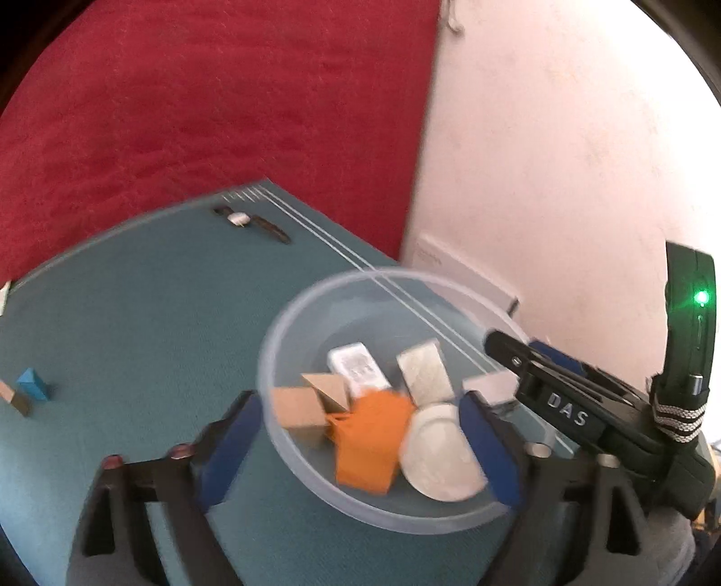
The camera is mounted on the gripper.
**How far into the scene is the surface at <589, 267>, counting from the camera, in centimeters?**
About 50.9 centimeters from the camera.

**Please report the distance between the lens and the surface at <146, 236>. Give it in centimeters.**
That's 32.3 centimeters.

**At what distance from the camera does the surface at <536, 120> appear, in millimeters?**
It's 455 millimeters away.

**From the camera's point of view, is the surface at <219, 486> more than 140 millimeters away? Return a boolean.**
False

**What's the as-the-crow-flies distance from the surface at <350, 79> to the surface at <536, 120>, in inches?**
18.0 inches or so.

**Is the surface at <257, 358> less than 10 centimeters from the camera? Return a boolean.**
False

